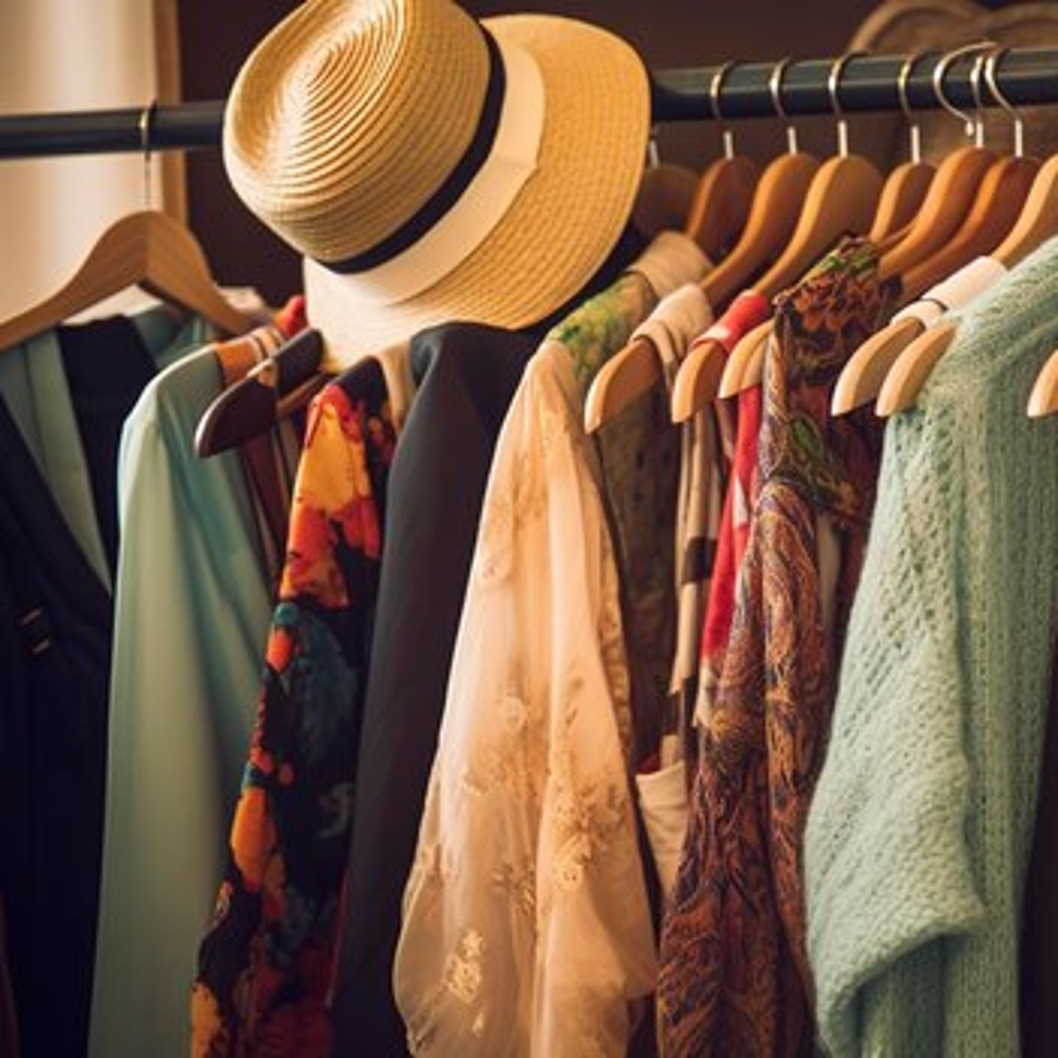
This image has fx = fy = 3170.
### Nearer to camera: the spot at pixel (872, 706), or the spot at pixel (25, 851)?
the spot at pixel (872, 706)

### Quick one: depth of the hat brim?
218 cm.

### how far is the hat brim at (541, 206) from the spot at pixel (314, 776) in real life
Estimated: 42 cm.

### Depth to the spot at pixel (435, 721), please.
203 cm.

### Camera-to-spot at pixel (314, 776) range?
Around 207 cm.

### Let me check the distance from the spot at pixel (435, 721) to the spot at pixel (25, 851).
About 36 cm.

